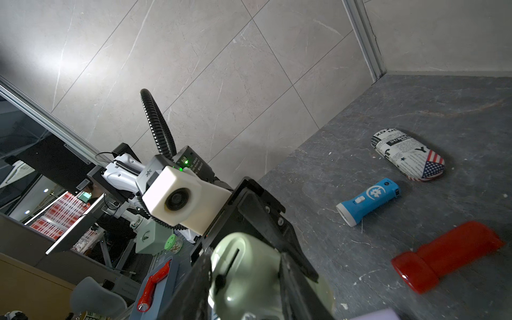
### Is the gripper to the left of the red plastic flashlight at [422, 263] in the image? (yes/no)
yes

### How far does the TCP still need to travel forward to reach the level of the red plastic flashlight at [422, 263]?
0.101 metres

